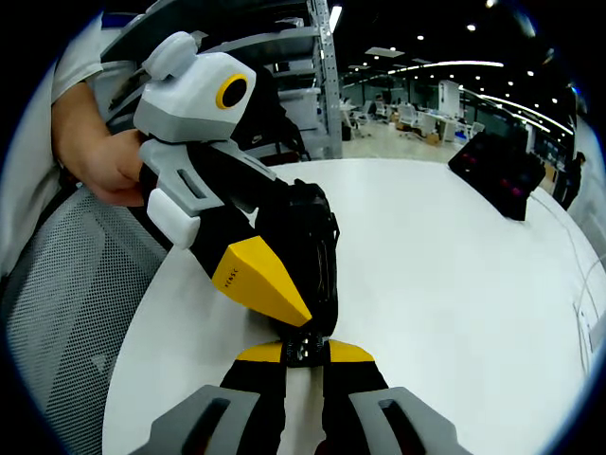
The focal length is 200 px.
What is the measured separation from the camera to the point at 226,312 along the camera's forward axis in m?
0.16

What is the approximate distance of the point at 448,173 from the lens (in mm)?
343

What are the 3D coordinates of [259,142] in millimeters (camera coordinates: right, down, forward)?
(-214, -465, 839)

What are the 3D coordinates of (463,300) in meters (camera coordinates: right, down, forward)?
(0.144, 0.053, 0.135)

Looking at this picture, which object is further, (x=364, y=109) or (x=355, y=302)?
(x=364, y=109)

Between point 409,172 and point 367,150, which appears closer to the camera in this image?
point 409,172

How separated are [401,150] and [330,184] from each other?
9.761 ft

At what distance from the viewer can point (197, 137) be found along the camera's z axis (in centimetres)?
10.3

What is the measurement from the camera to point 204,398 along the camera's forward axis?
0.151 feet

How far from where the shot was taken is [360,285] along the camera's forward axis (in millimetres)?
166

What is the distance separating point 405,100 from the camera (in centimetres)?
386.2

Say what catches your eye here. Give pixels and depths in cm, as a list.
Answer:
- case [308,237]: 10.8 cm
- blade [306,345]: 11.6 cm

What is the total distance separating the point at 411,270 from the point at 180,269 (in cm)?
25.0

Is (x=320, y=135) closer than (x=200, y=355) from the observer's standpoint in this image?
No

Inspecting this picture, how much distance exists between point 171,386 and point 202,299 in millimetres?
91

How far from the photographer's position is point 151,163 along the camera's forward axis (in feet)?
0.24

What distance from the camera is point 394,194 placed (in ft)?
0.91

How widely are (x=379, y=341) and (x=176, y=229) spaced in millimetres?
143
